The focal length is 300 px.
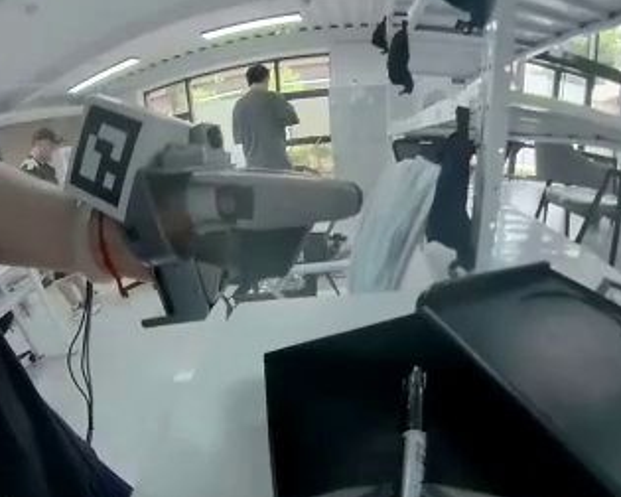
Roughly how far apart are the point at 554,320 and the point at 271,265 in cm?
21.3

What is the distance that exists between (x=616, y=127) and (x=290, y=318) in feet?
2.003

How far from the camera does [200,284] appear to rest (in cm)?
21.7

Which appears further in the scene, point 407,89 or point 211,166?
point 407,89

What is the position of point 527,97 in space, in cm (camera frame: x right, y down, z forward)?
(29.1, -24.7, 36.2)

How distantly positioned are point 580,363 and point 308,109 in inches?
207.83

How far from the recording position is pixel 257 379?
26.1 centimetres

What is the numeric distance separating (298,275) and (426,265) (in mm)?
626

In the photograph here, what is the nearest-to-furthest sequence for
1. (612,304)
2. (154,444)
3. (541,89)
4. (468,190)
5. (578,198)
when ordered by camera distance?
(612,304) → (154,444) → (468,190) → (578,198) → (541,89)

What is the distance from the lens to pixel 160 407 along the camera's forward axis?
253 mm

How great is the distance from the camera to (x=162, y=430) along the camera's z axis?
0.735 feet

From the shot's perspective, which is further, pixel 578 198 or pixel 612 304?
pixel 578 198

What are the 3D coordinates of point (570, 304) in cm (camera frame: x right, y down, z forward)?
(18.5, 3.0, 15.8)

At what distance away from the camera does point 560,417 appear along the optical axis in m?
0.082

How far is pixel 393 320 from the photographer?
0.635 ft

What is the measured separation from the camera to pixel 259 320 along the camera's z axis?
361 millimetres

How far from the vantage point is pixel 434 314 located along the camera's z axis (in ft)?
0.583
